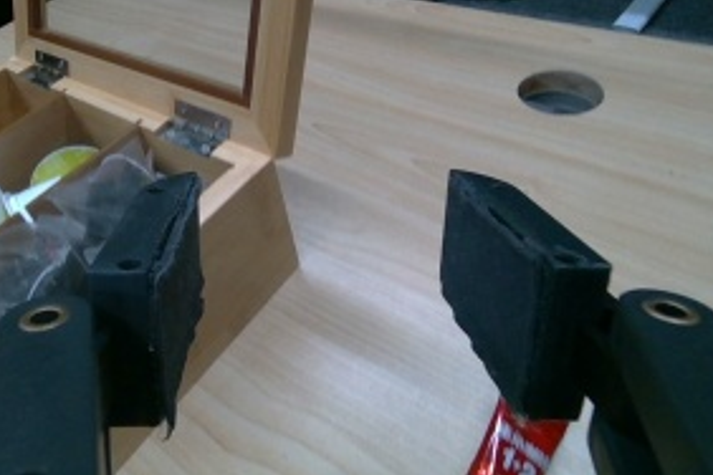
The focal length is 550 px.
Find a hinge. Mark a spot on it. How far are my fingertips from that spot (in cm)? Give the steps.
Where the fingertips would meet: at (320, 206), depth ≈ 11.2 cm
Hinge: at (198, 130), depth ≈ 26.3 cm
Forward = object depth − fingertip depth = 26.3 − 11.2 = 15.1 cm
Right of the fingertips ≈ -4.6 cm
Down from the fingertips ≈ -2.8 cm
Distance = √(forward² + right² + down²) = √(15.1² + (-4.6)² + (-2.8)²) = 16.0 cm
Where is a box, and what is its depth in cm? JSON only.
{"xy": [158, 87], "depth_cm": 27.7}
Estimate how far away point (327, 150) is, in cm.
34.9
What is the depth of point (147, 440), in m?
0.23
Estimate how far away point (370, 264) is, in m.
0.28
